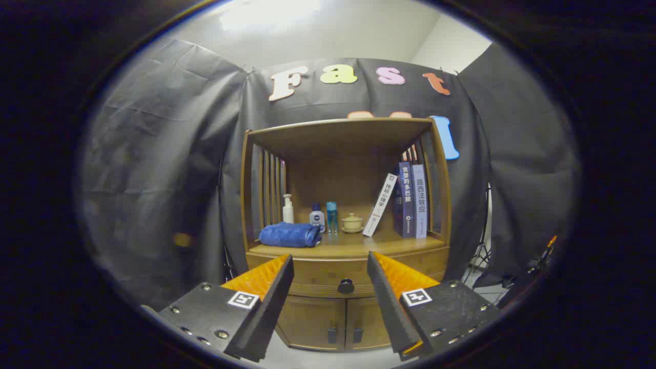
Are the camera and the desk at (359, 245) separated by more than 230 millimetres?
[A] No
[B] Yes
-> B
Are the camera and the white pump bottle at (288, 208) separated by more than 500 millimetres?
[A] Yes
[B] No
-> A
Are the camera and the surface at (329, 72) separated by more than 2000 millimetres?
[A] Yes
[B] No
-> B
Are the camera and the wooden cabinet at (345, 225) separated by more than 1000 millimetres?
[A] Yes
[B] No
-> B
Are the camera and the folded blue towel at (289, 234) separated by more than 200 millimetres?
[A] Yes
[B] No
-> A
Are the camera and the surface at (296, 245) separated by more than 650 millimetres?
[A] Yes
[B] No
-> B
